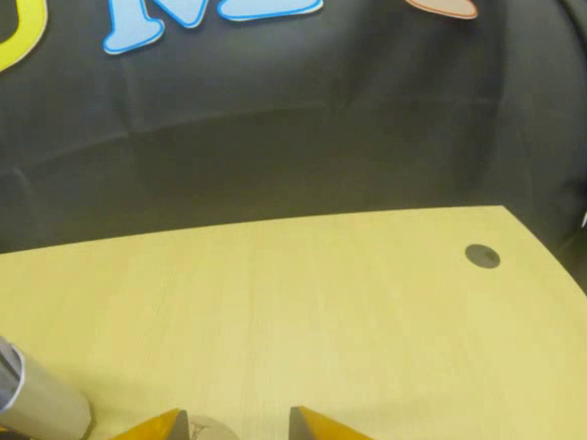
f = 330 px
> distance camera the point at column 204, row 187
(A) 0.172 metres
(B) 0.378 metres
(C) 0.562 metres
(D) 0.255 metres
C
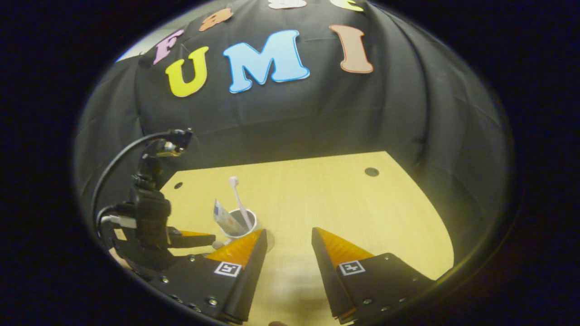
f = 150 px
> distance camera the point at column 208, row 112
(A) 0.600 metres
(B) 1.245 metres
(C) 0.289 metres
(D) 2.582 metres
A
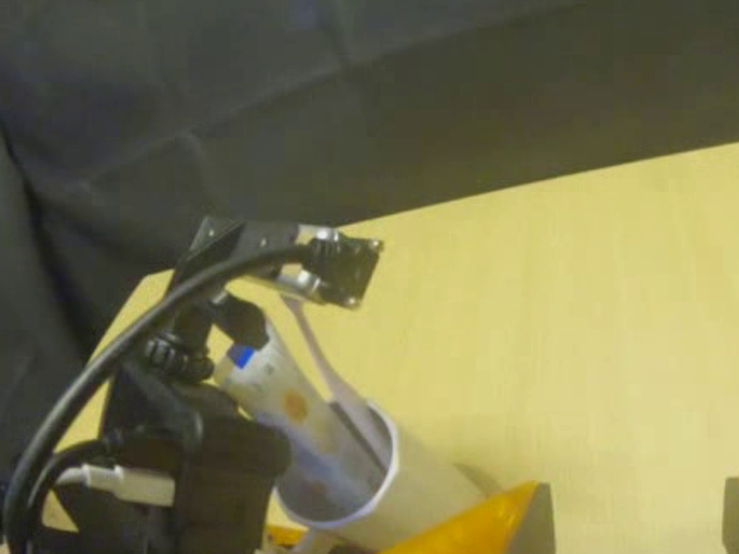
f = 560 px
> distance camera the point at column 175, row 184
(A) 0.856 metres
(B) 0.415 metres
A
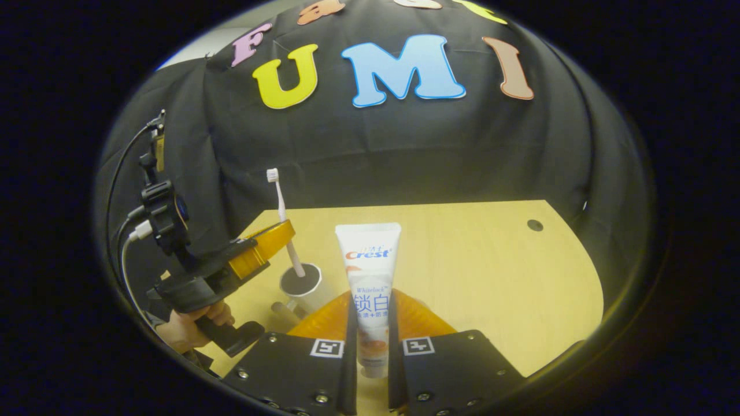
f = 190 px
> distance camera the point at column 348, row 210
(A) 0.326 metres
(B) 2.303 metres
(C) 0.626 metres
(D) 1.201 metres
C
